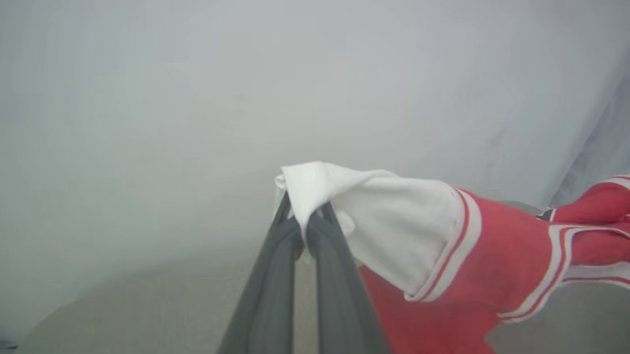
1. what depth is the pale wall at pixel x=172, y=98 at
42.1 centimetres
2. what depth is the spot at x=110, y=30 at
35.6 centimetres
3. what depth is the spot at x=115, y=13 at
34.8 centimetres
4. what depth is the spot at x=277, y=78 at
45.2 centimetres
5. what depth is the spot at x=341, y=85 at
49.1 centimetres
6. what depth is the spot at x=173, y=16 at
37.0 centimetres
